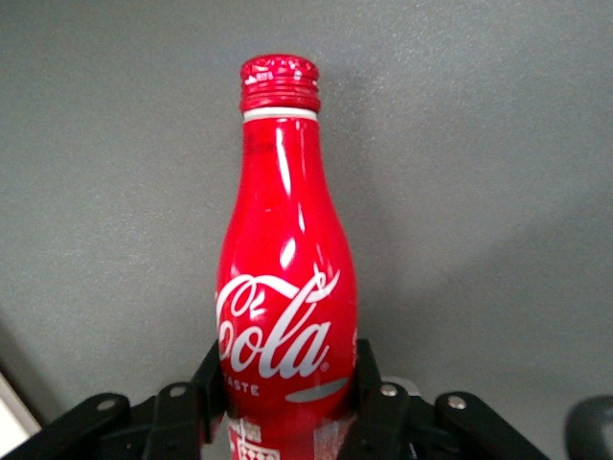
By my estimate, the bottle at pixel (285, 288) is 0.109 m from the camera.
Of the surface at (77, 441) and the surface at (34, 31), the lower depth value goes to the surface at (77, 441).
The z-distance from the camera to the surface at (267, 65) is 0.115 m.
The surface at (154, 51) is at a depth of 0.161 m.
As for the surface at (305, 151) and the surface at (352, 34), the farther away is the surface at (352, 34).
The distance from the camera to the surface at (293, 264) is 0.110 m.
From the surface at (34, 31) to the bottle at pixel (285, 288) it is 0.167 m.
